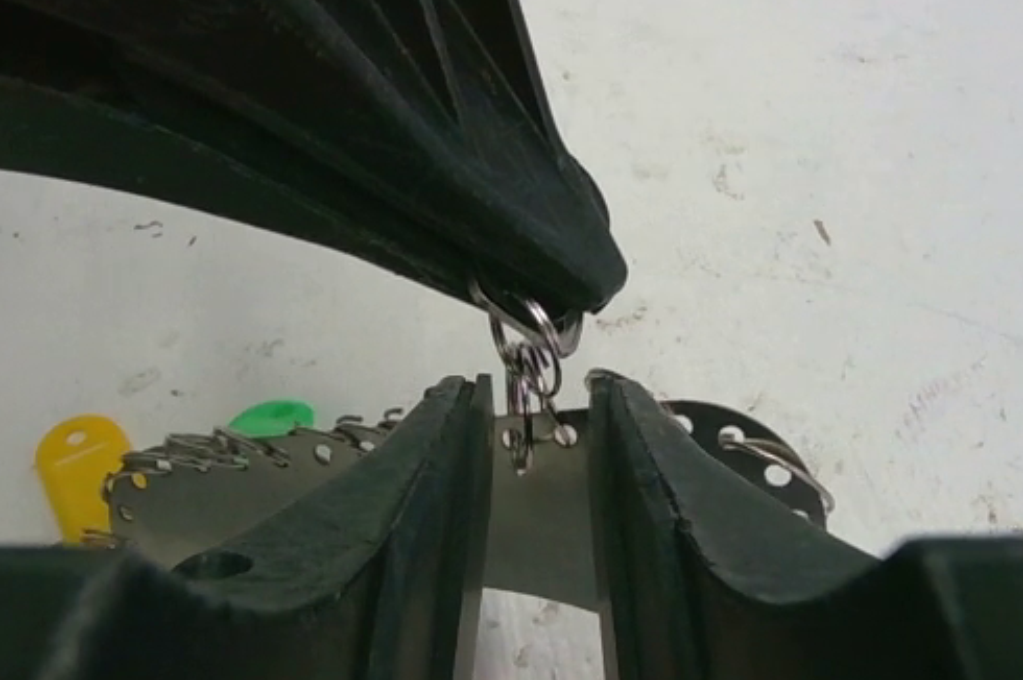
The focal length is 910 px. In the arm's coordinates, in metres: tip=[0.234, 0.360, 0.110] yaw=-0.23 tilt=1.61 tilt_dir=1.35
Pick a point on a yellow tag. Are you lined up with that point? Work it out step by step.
Yellow tag: pixel (80, 449)
Going straight down, the gripper lands at: (536, 411)
Gap right in the picture ≈ -0.109 m
Gap up in the picture ≈ 0.041 m, ignoring height (the point only appears below the landing spot because of the viewpoint)
Picture right, in the arm's axes = (cos(yaw), sin(yaw)) = (cos(-0.23), sin(-0.23)) = (0.974, -0.228)
Picture up, in the arm's axes = (-sin(yaw), cos(yaw)) = (0.228, 0.974)
Move = gap right · picture right + gap up · picture up = -0.109 · (0.974, -0.228) + 0.041 · (0.228, 0.974) = (-0.097, 0.065) m
Goal = tip + move = (0.234, 0.360) + (-0.097, 0.065) = (0.137, 0.425) m
Length of the move = √((-0.097)² + 0.065²) = 0.117 m
Lined up (within 0.02 m)? 0.117 ≥ 0.02, so no
